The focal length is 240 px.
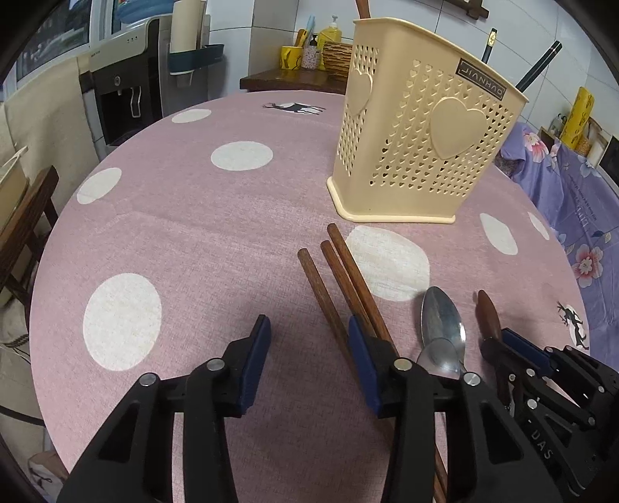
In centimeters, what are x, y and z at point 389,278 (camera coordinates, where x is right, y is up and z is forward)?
(5.6, -1.3, 15.9)

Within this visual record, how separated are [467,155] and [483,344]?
0.14 m

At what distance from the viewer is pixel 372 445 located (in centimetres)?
9.2

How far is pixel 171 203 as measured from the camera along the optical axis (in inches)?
6.94

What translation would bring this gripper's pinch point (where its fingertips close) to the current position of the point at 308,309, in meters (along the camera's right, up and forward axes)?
(-0.001, 0.005, 0.007)

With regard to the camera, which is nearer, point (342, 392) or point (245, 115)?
point (342, 392)

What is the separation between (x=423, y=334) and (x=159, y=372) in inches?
5.95

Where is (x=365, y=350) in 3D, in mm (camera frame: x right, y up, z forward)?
(22, -37, 89)

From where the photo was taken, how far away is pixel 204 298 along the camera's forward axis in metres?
0.13

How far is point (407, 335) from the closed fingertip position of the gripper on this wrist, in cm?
6.3

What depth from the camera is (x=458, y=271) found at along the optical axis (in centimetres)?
17.2

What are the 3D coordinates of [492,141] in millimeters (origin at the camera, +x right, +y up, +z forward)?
(146, 95, 130)

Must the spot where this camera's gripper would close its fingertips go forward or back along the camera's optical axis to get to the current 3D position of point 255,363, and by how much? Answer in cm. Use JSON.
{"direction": "back", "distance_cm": 4.8}

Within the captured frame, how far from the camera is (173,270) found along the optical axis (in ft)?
0.46

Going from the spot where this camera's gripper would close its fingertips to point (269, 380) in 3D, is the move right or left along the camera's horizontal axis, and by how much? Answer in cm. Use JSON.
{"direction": "left", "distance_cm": 2.1}

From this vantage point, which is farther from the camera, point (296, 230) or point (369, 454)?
point (296, 230)

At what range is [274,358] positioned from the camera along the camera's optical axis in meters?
0.12

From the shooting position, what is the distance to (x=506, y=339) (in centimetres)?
12.3

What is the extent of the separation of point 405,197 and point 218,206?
15.2 centimetres

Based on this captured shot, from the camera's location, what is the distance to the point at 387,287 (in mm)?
154

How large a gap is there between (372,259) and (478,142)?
12.9 centimetres

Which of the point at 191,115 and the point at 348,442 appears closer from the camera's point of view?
the point at 348,442

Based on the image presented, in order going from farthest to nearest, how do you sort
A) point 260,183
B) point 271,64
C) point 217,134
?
point 271,64
point 217,134
point 260,183

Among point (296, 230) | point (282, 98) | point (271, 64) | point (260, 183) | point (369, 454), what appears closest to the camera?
point (369, 454)

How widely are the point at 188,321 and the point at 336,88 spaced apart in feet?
2.19

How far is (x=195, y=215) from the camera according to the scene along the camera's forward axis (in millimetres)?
171

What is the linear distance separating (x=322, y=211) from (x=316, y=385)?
13.1 centimetres
